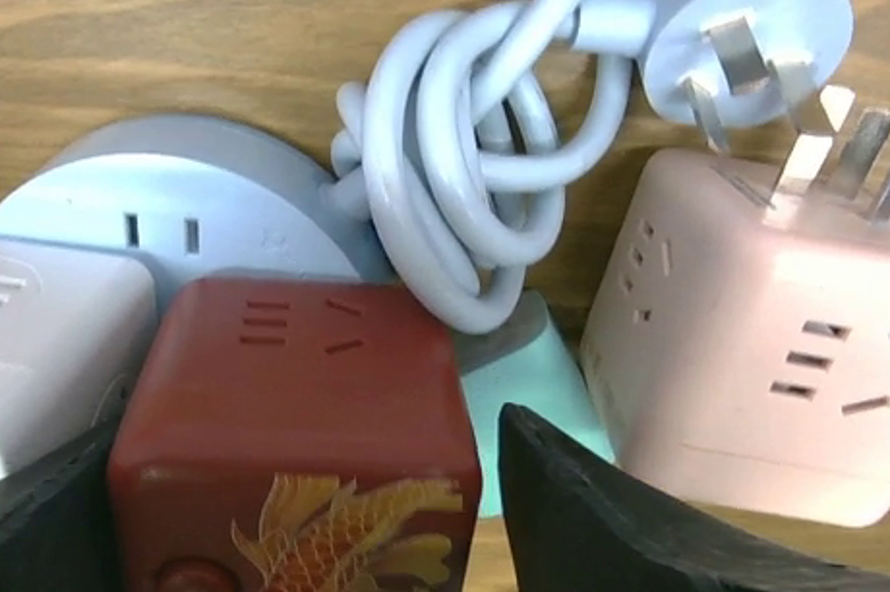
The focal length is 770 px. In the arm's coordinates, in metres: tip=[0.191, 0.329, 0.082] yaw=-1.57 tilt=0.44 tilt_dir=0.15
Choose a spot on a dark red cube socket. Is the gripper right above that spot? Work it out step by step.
Dark red cube socket: pixel (289, 480)
Where the gripper would land: (323, 429)
Offset right in the picture ≈ 0.000 m
Offset up in the picture ≈ 0.015 m (measured in the arm's xy plane; from this camera angle, the point appears below the landing spot)
Picture right, in the arm's axes = (cos(yaw), sin(yaw)) = (cos(-1.57), sin(-1.57)) = (0.001, -1.000)
Picture up, in the arm's axes = (-sin(yaw), cos(yaw)) = (1.000, 0.001)
Move = offset right * picture right + offset up * picture up = 0.000 * (0.001, -1.000) + 0.015 * (1.000, 0.001) = (0.015, 0.000) m
Target = tip + move = (0.191, 0.329) + (0.015, 0.000) = (0.206, 0.329) m
Length of the move = sqrt(0.015^2 + 0.000^2) = 0.015 m
Lined up (within 0.02 m)? 0.015 < 0.02, so yes
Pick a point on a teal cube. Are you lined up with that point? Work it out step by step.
Teal cube: pixel (550, 393)
Where the gripper would land: (323, 429)
Offset right in the picture ≈ 0.050 m
Offset up in the picture ≈ -0.009 m (measured in the arm's xy plane; from this camera angle, the point appears above the landing spot)
Picture right, in the arm's axes = (cos(yaw), sin(yaw)) = (cos(-1.57), sin(-1.57)) = (0.001, -1.000)
Picture up, in the arm's axes = (-sin(yaw), cos(yaw)) = (1.000, 0.001)
Move = offset right * picture right + offset up * picture up = 0.050 * (0.001, -1.000) + (-0.009) * (1.000, 0.001) = (-0.009, -0.050) m
Target = tip + move = (0.191, 0.329) + (-0.009, -0.050) = (0.182, 0.279) m
Length of the move = sqrt((-0.009)^2 + (-0.050)^2) = 0.051 m
Lined up (within 0.02 m)? 0.051 >= 0.02, so no
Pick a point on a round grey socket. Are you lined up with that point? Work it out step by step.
Round grey socket: pixel (182, 180)
Where the gripper would land: (323, 429)
Offset right in the picture ≈ -0.028 m
Offset up in the picture ≈ 0.044 m
Picture right, in the arm's axes = (cos(yaw), sin(yaw)) = (cos(-1.57), sin(-1.57)) = (0.001, -1.000)
Picture up, in the arm's axes = (-sin(yaw), cos(yaw)) = (1.000, 0.001)
Move = offset right * picture right + offset up * picture up = -0.028 * (0.001, -1.000) + 0.044 * (1.000, 0.001) = (0.044, 0.028) m
Target = tip + move = (0.191, 0.329) + (0.044, 0.028) = (0.235, 0.357) m
Length of the move = sqrt(0.044^2 + 0.028^2) = 0.052 m
Lined up (within 0.02 m)? 0.052 >= 0.02, so no
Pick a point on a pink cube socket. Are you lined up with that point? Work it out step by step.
Pink cube socket: pixel (782, 355)
Where the gripper would land: (323, 429)
Offset right in the picture ≈ 0.082 m
Offset up in the picture ≈ 0.019 m
Picture right, in the arm's axes = (cos(yaw), sin(yaw)) = (cos(-1.57), sin(-1.57)) = (0.001, -1.000)
Picture up, in the arm's axes = (-sin(yaw), cos(yaw)) = (1.000, 0.001)
Move = offset right * picture right + offset up * picture up = 0.082 * (0.001, -1.000) + 0.019 * (1.000, 0.001) = (0.019, -0.082) m
Target = tip + move = (0.191, 0.329) + (0.019, -0.082) = (0.210, 0.247) m
Length of the move = sqrt(0.019^2 + (-0.082)^2) = 0.084 m
Lined up (within 0.02 m)? 0.084 >= 0.02, so no
